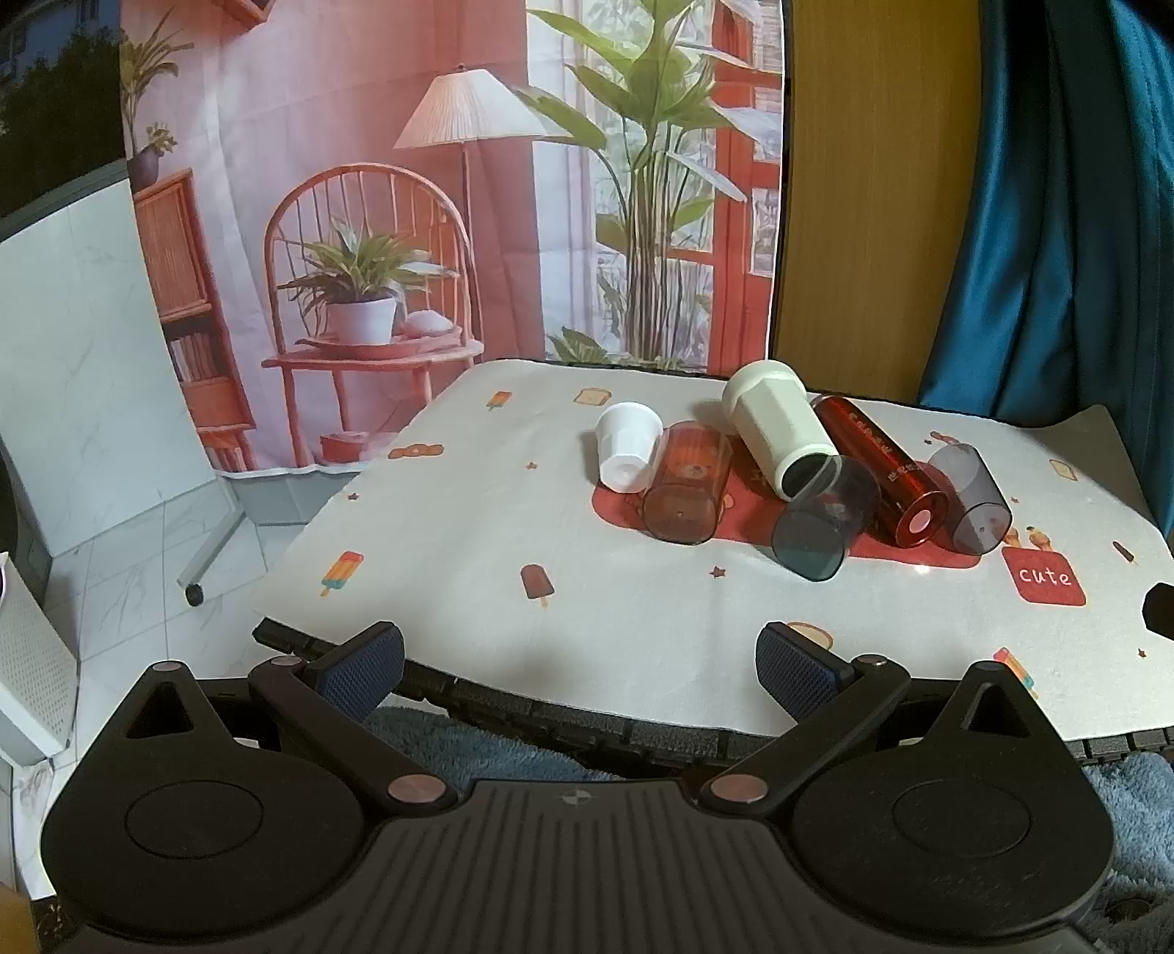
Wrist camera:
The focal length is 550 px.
> Always grabbing the leftmost remaining item in view, which of the dark blue-grey translucent cup at (x=826, y=525) or the small white cup at (x=624, y=446) gets picked second?
the dark blue-grey translucent cup
> Turn this picture upside down. Is the small white cup at (x=624, y=446) then on the left or right of the dark blue-grey translucent cup at (x=826, y=525)?
right
> In a horizontally flipped copy of this image, which side of the purple-grey translucent cup at (x=973, y=500) would the cream cup at (x=782, y=430) be on, left or right?
right
> If the gripper were directly over the purple-grey translucent cup at (x=973, y=500) but should be over the cream cup at (x=782, y=430), which way should it shift to correct the error, right or left?
left
